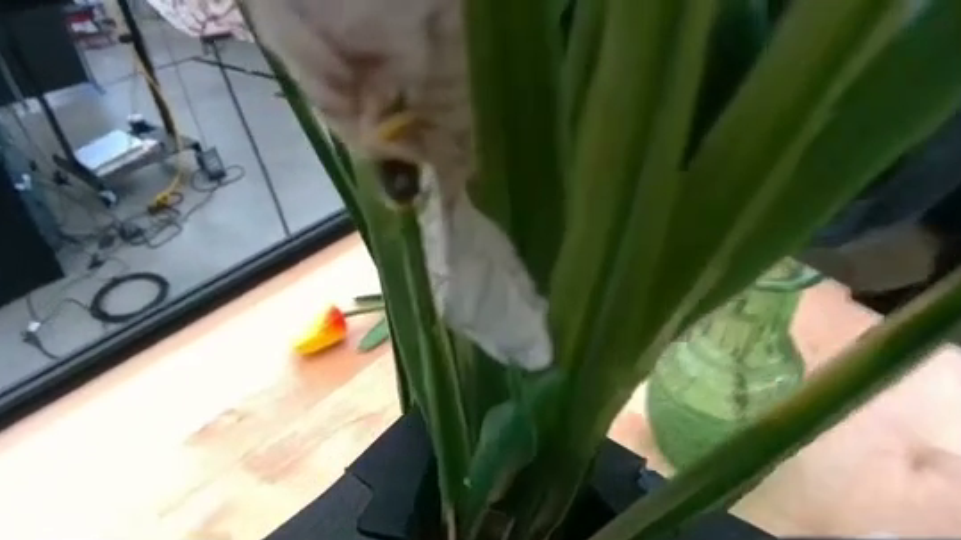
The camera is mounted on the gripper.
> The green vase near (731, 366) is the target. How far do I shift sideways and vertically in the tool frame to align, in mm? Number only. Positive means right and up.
(143, -59)
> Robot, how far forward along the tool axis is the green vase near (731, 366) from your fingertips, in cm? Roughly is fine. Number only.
16
